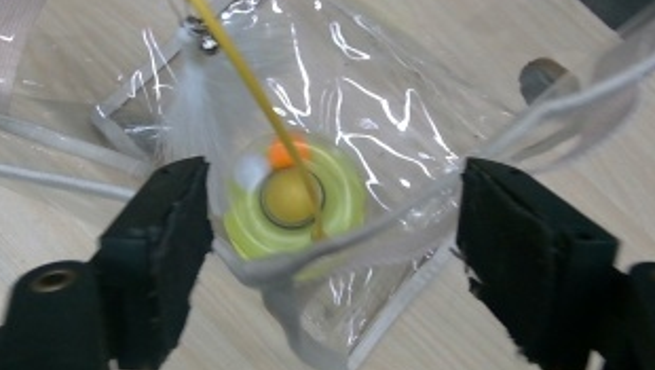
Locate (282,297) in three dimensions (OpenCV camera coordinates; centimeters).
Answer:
(-3.1, 7.4, 30.8)

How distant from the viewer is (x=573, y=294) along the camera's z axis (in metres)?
0.071

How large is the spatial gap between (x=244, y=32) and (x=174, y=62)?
5.6 centimetres

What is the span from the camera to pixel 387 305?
317mm

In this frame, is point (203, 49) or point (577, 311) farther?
point (203, 49)

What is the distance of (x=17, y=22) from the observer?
0.240 m

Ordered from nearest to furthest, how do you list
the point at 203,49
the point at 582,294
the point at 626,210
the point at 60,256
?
the point at 582,294
the point at 60,256
the point at 203,49
the point at 626,210

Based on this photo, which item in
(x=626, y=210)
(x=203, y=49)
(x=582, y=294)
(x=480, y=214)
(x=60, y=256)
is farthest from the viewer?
(x=626, y=210)

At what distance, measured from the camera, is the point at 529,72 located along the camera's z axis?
1.222 ft

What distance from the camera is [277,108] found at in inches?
13.07

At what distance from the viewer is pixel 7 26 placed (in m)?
0.237

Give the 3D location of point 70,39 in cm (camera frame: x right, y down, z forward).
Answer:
(-18.4, -10.5, 31.2)

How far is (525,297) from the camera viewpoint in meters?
0.080

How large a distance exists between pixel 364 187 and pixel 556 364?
256 mm

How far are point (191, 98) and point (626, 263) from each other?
0.342 metres

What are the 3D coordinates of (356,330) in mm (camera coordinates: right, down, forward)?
(18, 96, 311)

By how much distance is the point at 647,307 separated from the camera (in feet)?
0.203

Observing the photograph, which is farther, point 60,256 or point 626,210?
point 626,210

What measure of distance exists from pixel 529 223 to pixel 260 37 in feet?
0.973

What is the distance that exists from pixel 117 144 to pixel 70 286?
0.263m

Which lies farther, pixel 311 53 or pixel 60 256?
pixel 311 53

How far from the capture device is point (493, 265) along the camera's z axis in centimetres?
9.1
